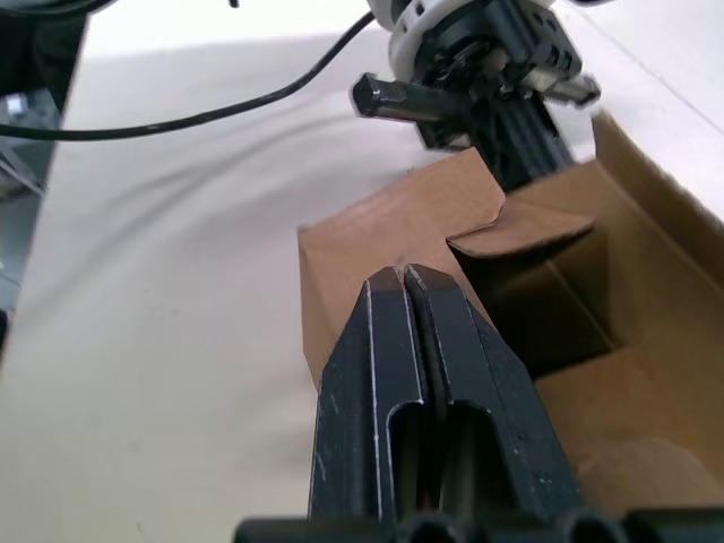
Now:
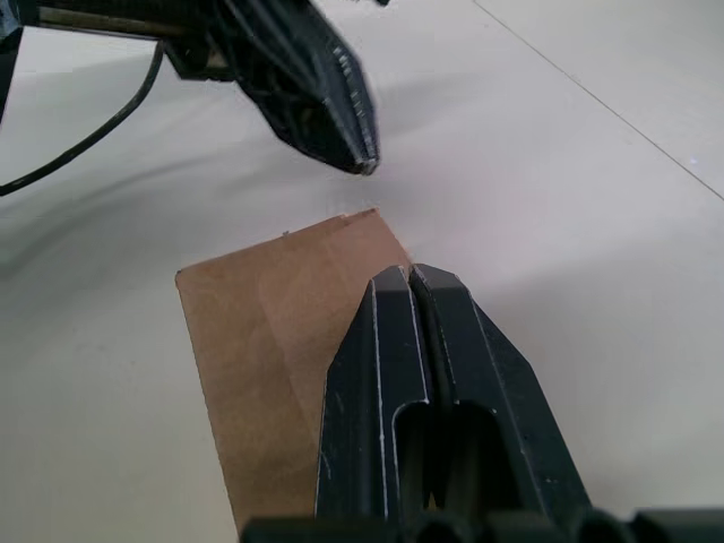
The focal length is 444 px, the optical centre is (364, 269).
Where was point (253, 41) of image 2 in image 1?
moved
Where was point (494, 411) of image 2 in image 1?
on the gripper
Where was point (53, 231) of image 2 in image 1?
[126, 188]
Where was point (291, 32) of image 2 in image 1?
moved
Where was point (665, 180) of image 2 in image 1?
out of view
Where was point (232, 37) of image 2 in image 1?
moved
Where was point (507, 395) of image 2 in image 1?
on the gripper
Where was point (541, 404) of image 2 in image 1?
on the gripper
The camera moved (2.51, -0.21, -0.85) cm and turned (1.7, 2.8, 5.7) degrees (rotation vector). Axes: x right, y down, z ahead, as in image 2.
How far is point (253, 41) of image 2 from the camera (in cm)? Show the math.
In image 1: it moved, so can't triangulate
Estimated depth ≈ 11.5 cm
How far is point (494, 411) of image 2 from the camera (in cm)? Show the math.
In image 1: it moves with the camera, so can't triangulate
Estimated depth ≈ 5.8 cm
